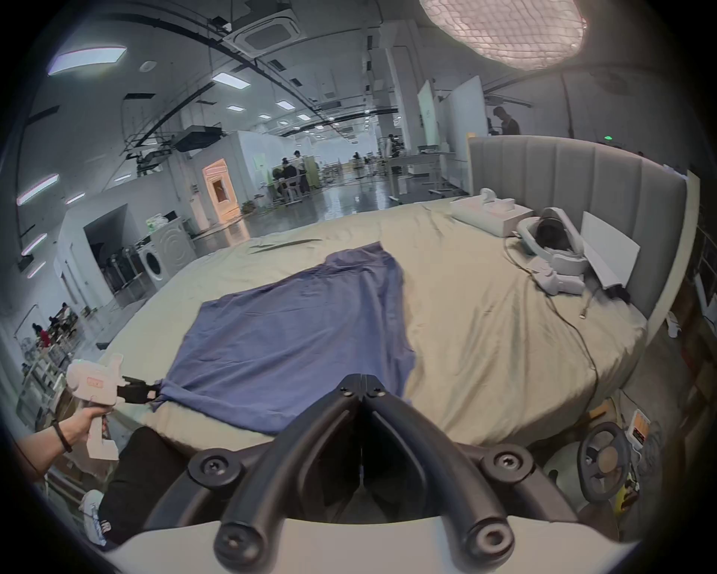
distance camera the surface at (x=415, y=130)
A. 9.02 m B. 4.61 m C. 17.66 m
B
distance camera the surface at (x=328, y=142)
A. 3.63 m B. 5.92 m
B
distance camera the surface at (x=446, y=110)
A. 2.70 m B. 1.48 m
A
distance camera the white box at (x=490, y=217)
A. 0.62 m B. 0.35 m C. 1.88 m D. 1.08 m
A
distance camera the surface at (x=283, y=126)
A. 1.46 m B. 3.60 m C. 5.64 m D. 2.29 m
C
distance camera the surface at (x=490, y=188)
A. 0.57 m B. 0.85 m
B
whats closer to the camera the surface at (x=419, y=144) or the surface at (x=300, y=134)
A. the surface at (x=419, y=144) B. the surface at (x=300, y=134)
A
